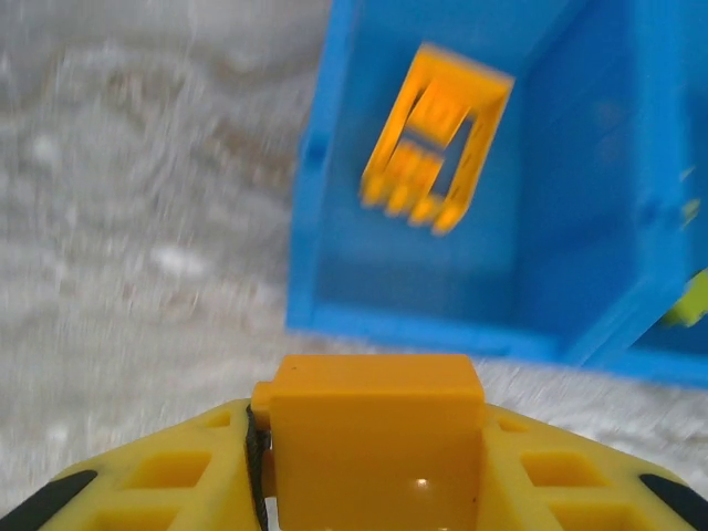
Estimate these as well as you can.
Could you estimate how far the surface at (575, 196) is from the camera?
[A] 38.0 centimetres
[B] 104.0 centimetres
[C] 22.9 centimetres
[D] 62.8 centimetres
[C]
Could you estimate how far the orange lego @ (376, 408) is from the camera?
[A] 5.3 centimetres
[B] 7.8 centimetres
[B]
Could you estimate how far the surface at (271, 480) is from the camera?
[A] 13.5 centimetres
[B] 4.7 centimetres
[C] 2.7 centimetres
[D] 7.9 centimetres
[D]
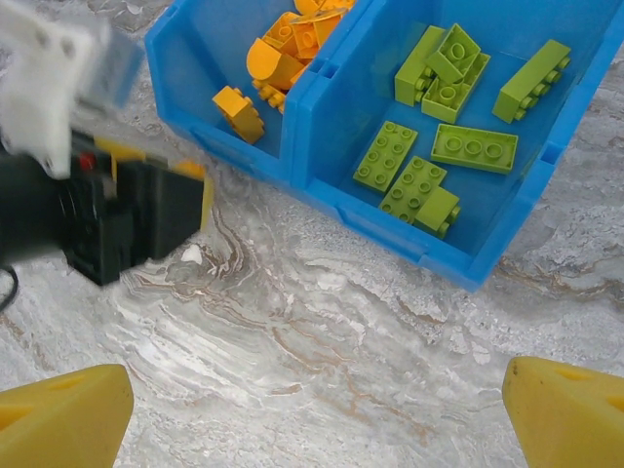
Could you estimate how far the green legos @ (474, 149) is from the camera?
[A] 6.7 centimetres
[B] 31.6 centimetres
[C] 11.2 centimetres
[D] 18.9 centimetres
[B]
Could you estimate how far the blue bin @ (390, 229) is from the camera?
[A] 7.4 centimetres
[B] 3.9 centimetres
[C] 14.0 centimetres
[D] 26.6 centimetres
[D]
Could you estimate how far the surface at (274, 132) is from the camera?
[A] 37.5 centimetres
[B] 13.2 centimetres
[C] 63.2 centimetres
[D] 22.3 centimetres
[A]
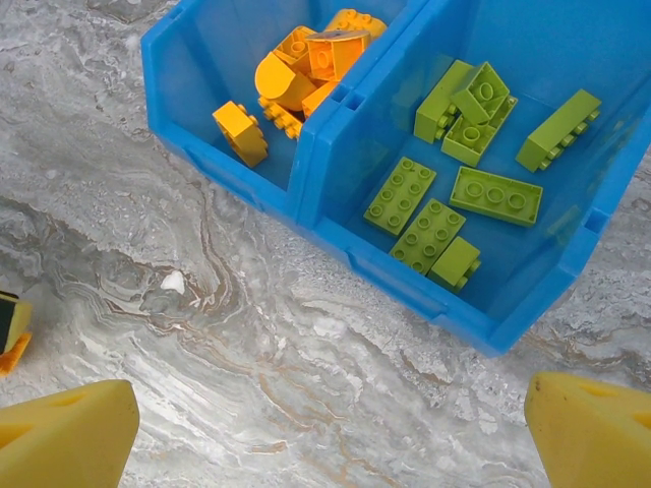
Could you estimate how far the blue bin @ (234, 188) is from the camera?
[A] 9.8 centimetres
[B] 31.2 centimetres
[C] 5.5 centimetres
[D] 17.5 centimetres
[B]
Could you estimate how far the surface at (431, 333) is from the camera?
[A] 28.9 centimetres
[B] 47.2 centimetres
[A]
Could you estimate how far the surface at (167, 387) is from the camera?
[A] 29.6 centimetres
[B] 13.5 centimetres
[A]
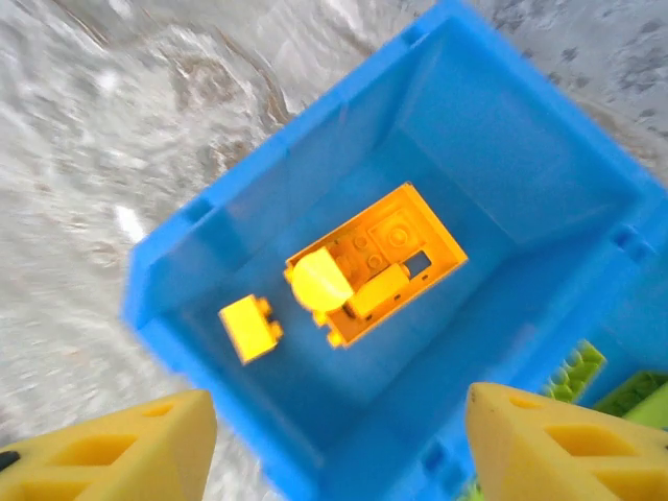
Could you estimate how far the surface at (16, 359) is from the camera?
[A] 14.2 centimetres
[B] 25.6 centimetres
[B]
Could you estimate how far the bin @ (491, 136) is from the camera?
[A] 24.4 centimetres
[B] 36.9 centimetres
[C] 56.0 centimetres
[A]
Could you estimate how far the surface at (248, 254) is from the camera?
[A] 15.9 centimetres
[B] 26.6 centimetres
[B]
